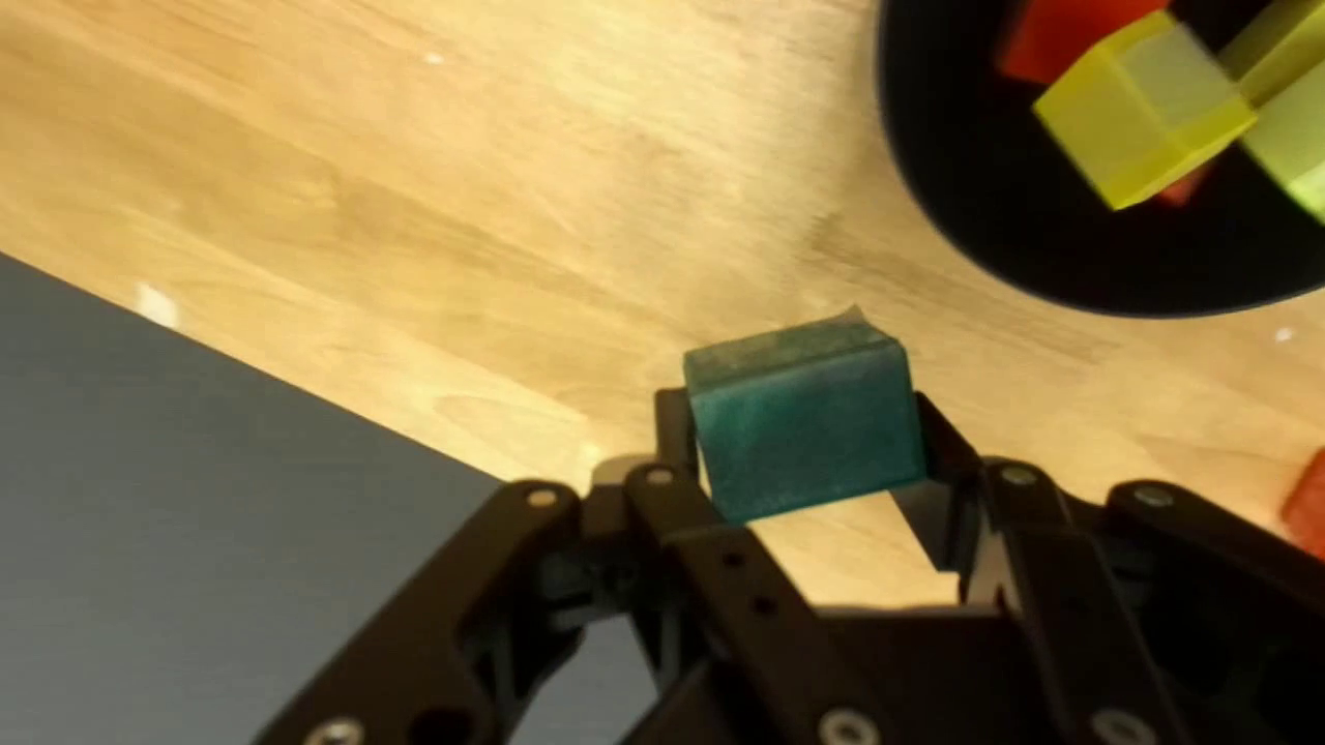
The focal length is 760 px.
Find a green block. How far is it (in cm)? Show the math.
Location: (813, 429)
Edges: (695, 439), (913, 389)
Size in the image = sqrt((913 - 695)**2 + (439 - 389)**2) = 224 px
Physical size ~ 4.2 cm
Depth = focal length * physical size / size in the image = 760 * 4.2 / 224 = 14.2 cm
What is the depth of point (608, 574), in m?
0.117
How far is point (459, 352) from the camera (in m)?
0.399
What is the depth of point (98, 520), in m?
0.528
